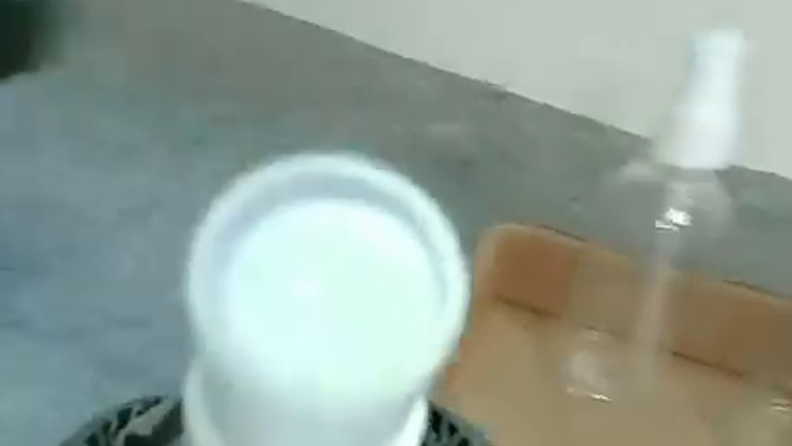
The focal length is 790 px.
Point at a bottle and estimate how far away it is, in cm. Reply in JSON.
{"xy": [670, 202], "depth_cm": 24.8}
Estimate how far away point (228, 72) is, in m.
0.496
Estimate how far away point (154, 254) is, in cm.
36.6
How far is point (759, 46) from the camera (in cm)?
38.8
